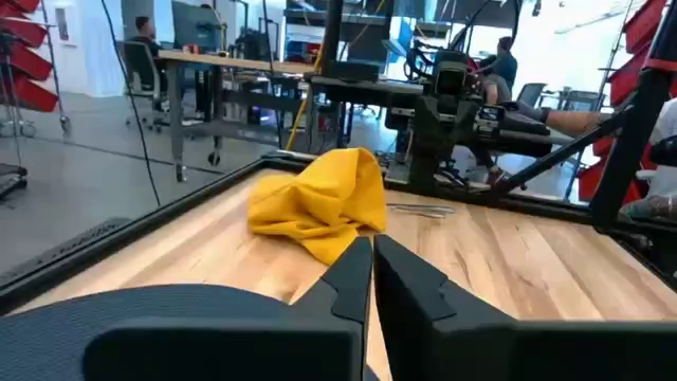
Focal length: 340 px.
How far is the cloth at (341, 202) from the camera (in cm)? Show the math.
True size ≈ 20.5 cm
Opposite edges: (264, 234), (383, 186)
Apparent size = √((383 - 264)² + (234 - 186)²) = 128 px
Depth = focal length × true size / apparent size = 340 × 20.5 / 128 = 54.5 cm
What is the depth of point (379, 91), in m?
1.168
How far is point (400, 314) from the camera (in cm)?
7.5
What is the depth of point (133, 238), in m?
0.455
